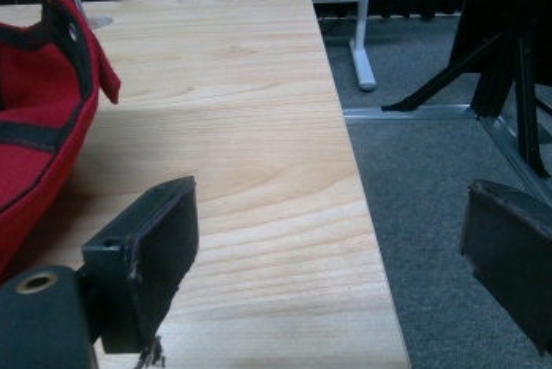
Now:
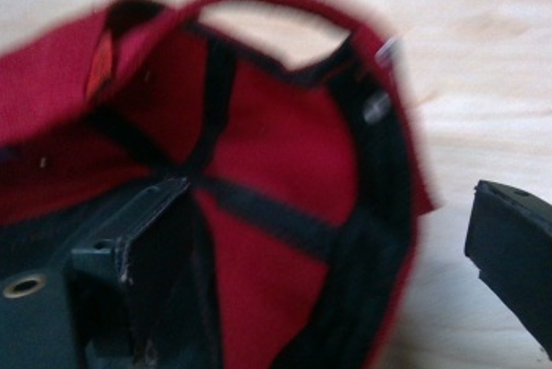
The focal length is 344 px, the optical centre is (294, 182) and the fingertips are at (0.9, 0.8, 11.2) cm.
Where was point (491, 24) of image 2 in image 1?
[235, 51]
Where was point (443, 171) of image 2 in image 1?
[189, 125]
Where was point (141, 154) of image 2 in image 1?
out of view
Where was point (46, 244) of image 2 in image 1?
out of view
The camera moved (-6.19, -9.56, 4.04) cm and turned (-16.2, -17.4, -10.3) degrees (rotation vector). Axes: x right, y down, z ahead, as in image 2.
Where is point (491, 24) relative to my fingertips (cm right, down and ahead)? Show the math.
In image 1: (235, 51)
Lens distortion: small
With the camera's turn undone = (235, 51) rotated by (16.2, 17.4, 10.3) degrees = (378, -79)
Shift in x = 378 - 491 = -113 px
Pixels from centre = 378 - 294 = 84 px
Depth = (focal length × move right - pixels from centre × move ahead) / shift = (344 × (-6.19) - 84 × 4.04) / (-113) = (-2129.36 - 339.36) / (-113) = -2468.72 / (-113) = 21.8 cm
Right of the camera ≈ 12.6 cm
Down from the camera ≈ -10.2 cm
Offset = (right, down, depth) - fingertips = (12.6, -10.2, 21.8) - (0.9, 0.8, 11.2) = (11.7, -11.0, 10.6) cm
Between the fingers? no
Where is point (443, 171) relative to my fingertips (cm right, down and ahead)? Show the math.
In image 1: (189, 125)
Lens distortion: small
With the camera's turn undone = (189, 125) rotated by (16.2, 17.4, 10.3) degrees = (313, 12)
Shift in y = 12 - 171 = -159 px
Pixels from centre = 12 - 182 = -170 px
Depth = (focal length × move down - pixels from centre × move ahead) / shift = (344 × (-9.56) - (-170) × 4.04) / (-159) = (-3288.64 - (-686.8)) / (-159) = -2601.84 / (-159) = 16.4 cm
Right of the camera = (x - centre x) × depth / focal length = (443 - 294) × 16.4 / 344 = 7.1 cm
Down from the camera = (y - centre y) × depth / focal length = (171 - 182) × 16.4 / 344 = -0.5 cm
Offset = (right, down, depth) - fingertips = (7.1, -0.5, 16.4) - (0.9, 0.8, 11.2) = (6.2, -1.3, 5.2) cm
Between the fingers? no
